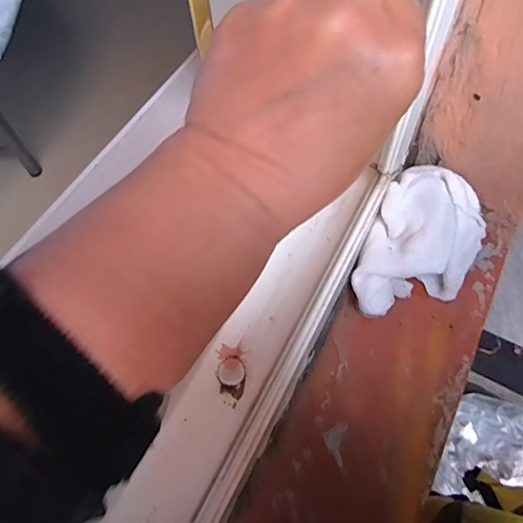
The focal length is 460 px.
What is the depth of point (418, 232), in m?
0.295
